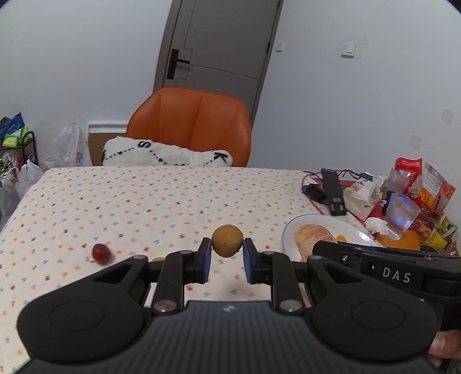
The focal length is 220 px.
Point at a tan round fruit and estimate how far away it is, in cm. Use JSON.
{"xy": [226, 238], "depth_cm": 15.6}
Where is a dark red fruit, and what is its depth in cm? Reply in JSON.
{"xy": [101, 253], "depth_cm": 21.3}
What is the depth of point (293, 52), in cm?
127.0
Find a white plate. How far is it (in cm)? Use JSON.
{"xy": [338, 227], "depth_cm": 34.6}
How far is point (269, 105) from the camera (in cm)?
159.0
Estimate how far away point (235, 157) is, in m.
0.730
